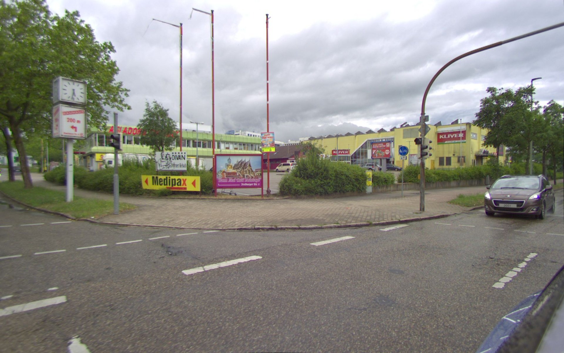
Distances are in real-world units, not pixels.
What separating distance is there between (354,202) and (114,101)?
17.1m

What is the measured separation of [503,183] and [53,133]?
65.2 feet

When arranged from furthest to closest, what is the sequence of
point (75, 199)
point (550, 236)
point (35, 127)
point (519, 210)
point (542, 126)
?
point (542, 126) → point (35, 127) → point (75, 199) → point (519, 210) → point (550, 236)

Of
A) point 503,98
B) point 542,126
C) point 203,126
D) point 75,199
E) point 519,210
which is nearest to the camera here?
point 519,210

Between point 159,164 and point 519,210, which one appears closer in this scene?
point 519,210

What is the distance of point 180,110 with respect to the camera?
15.9m

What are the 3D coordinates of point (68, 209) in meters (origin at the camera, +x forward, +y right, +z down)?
(10.90, -7.84, 1.32)

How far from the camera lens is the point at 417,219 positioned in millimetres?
10281

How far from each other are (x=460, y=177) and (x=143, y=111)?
30.2 metres

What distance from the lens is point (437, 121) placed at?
6730cm

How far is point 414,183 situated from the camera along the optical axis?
2407cm

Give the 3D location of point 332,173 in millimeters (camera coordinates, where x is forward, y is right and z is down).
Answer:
(16528, 3085, 14)

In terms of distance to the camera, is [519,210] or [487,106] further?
[487,106]

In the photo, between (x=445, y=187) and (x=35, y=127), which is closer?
(x=35, y=127)

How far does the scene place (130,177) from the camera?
52.5ft

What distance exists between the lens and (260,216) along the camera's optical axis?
10130 mm

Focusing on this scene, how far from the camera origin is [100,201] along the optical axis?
39.6 feet

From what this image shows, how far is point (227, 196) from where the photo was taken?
14436 millimetres

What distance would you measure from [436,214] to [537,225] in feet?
9.65

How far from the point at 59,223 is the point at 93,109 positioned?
12878 mm

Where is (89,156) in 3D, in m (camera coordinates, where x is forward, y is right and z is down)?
(52.22, -33.76, -2.80)

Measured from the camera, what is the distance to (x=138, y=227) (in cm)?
850

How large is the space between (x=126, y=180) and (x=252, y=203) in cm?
780
